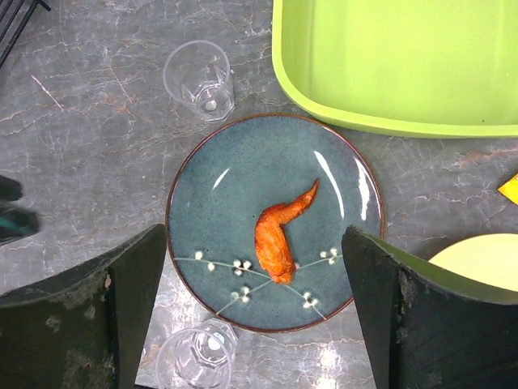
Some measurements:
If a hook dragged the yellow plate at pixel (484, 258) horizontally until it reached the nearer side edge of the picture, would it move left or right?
Right
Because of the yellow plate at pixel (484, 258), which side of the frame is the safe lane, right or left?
Left
